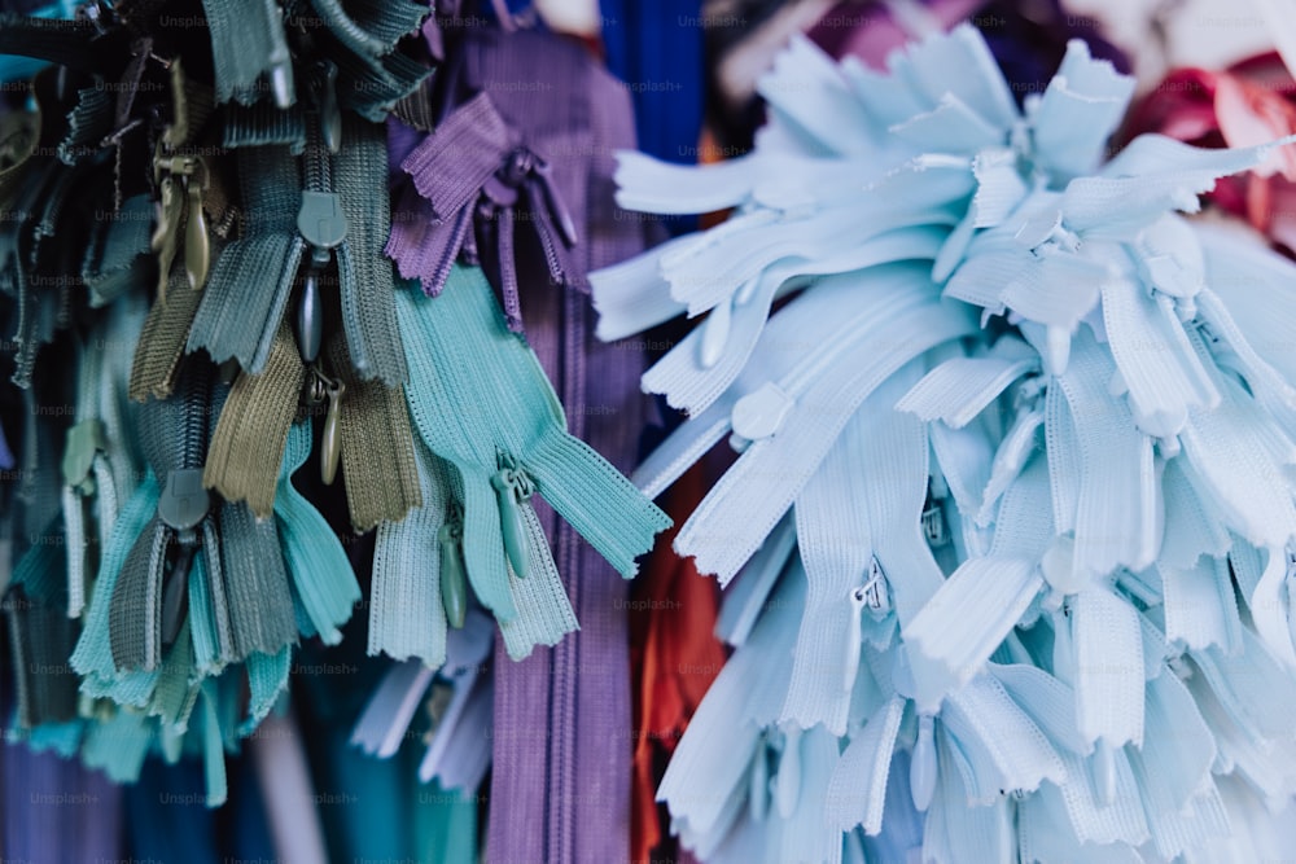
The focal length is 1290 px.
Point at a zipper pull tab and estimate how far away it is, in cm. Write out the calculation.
Location: (196, 227)
Edge pixels: (196, 158), (197, 289)
Apparent size = √((197 − 196)² + (289 − 158)²) = 131 px
Physical size ≈ 2.1 cm
Distance = focal length × physical size ÷ apparent size = 1290 × 2.1 ÷ 131 = 20.7 cm
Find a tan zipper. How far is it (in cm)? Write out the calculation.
Location: (257, 428)
Edge pixels: (233, 500), (285, 319)
Apparent size = √((285 − 233)² + (500 − 319)²) = 188 px
Physical size ≈ 3.0 cm
Distance = focal length × physical size ÷ apparent size = 1290 × 3.0 ÷ 188 = 20.6 cm
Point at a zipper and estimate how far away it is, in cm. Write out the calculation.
Location: (859, 553)
Edge pixels: (815, 724), (906, 369)
Apparent size = √((906 − 815)² + (724 − 369)²) = 366 px
Physical size ≈ 6.1 cm
Distance = focal length × physical size ÷ apparent size = 1290 × 6.1 ÷ 366 = 21.5 cm
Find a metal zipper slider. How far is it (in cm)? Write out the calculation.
Location: (183, 522)
Edge pixels: (170, 644), (188, 468)
Apparent size = √((188 − 170)² + (644 − 468)²) = 177 px
Physical size ≈ 2.9 cm
Distance = focal length × physical size ÷ apparent size = 1290 × 2.9 ÷ 177 = 21.1 cm
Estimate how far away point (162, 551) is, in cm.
20.7
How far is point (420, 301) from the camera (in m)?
0.22
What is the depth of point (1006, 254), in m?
0.22
